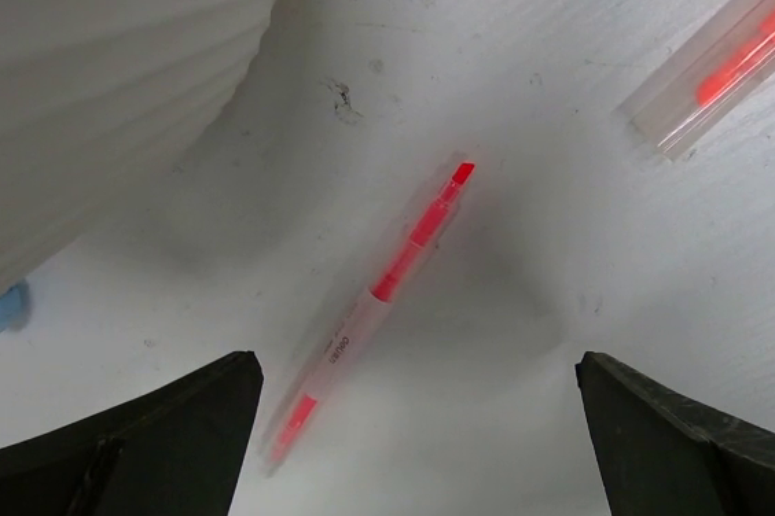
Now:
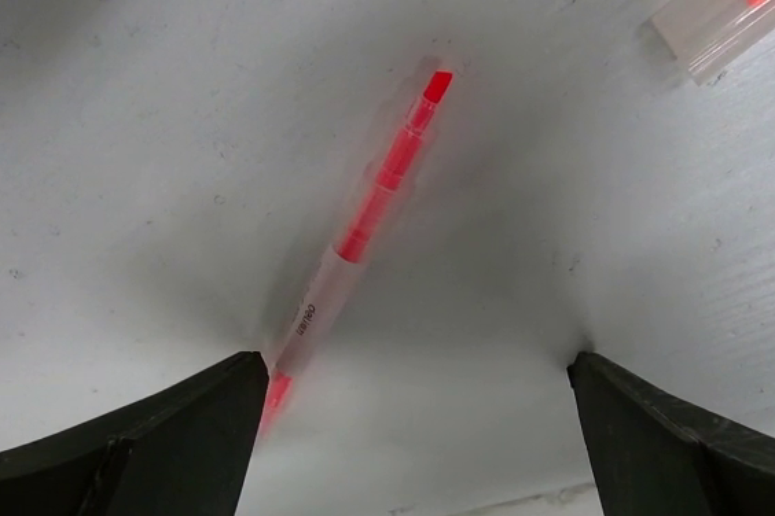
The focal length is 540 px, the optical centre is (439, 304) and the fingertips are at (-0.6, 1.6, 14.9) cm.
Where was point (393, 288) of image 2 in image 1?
[423, 324]
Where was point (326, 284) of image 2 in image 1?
[359, 320]
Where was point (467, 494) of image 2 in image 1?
out of view
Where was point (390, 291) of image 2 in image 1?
[420, 327]
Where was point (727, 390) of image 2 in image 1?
[747, 412]
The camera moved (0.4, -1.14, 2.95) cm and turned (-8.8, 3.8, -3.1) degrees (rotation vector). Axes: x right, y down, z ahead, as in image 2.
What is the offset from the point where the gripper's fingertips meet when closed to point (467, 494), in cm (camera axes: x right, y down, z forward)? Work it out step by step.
Match in image 1: out of view, so can't triangulate
Estimated depth ≈ 20.4 cm
Right of the camera = (x − centre x) × depth / focal length = (467 − 439) × 20.4 / 540 = 1.1 cm
Down from the camera = (y − centre y) × depth / focal length = (494 − 304) × 20.4 / 540 = 7.2 cm
Offset = (right, down, depth) − fingertips = (1.1, 7.2, 20.4) − (-0.6, 1.6, 14.9) = (1.7, 5.6, 5.5) cm
Would closing now pinch that exact spot? no
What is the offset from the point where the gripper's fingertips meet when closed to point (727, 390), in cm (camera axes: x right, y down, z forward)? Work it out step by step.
Match in image 1: (747, 412)
Lens distortion: small
Corrected for the turn = (747, 412) rotated by (8.8, -3.8, 3.1) degrees = (692, 340)
Disparity in y = 340 − 390 = -50 px
Pixels from centre = 340 − 304 = 36 px
Depth = (focal length × move down − pixels from centre × move ahead) / disparity = (540 × (-1.14) − 36 × 2.95) / (-50) = (-615.6 − 106.2) / (-50) = -721.8 / (-50) = 14.4 cm
Right of the camera = (x − centre x) × depth / focal length = (727 − 439) × 14.4 / 540 = 7.7 cm
Down from the camera = (y − centre y) × depth / focal length = (390 − 304) × 14.4 / 540 = 2.3 cm
Offset = (right, down, depth) − fingertips = (7.7, 2.3, 14.4) − (-0.6, 1.6, 14.9) = (8.3, 0.7, -0.5) cm
Would closing now pinch that exact spot? no
